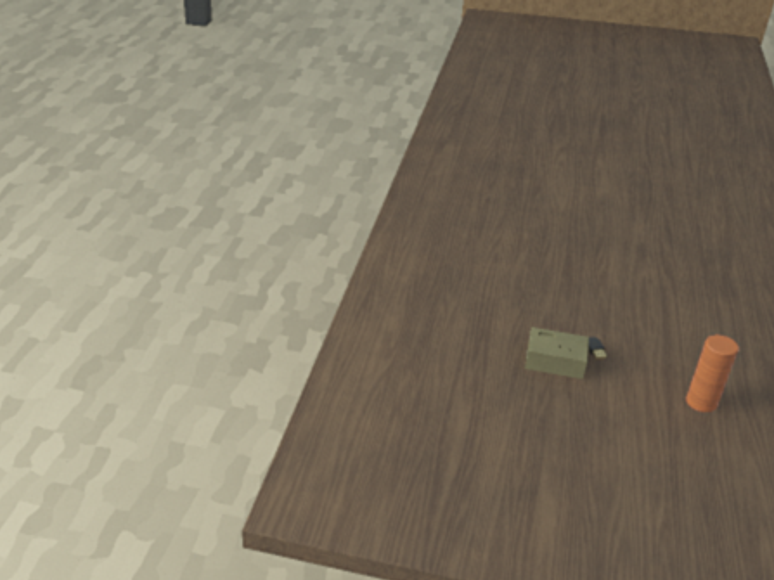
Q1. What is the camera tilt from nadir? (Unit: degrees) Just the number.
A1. 54

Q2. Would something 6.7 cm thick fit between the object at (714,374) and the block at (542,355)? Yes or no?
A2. yes

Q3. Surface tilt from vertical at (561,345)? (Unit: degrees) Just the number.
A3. 89

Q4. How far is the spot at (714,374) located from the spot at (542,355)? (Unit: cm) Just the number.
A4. 18.7

